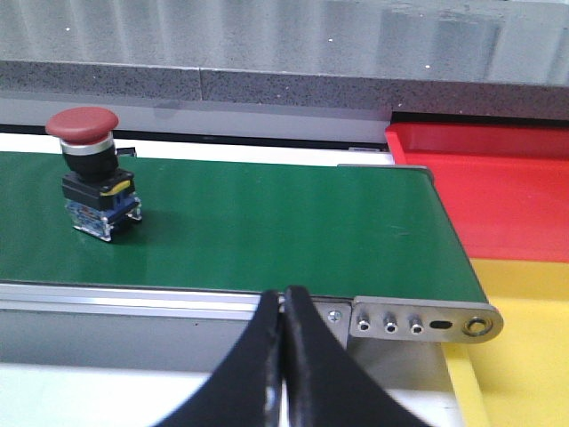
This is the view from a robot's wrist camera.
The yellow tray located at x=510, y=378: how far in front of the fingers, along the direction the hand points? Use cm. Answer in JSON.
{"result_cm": 12.4}

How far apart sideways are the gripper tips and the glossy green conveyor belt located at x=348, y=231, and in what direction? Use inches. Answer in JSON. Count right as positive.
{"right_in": 1.6}

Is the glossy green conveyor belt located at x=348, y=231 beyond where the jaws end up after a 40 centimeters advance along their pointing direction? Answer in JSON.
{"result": false}

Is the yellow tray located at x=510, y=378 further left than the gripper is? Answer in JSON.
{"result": false}

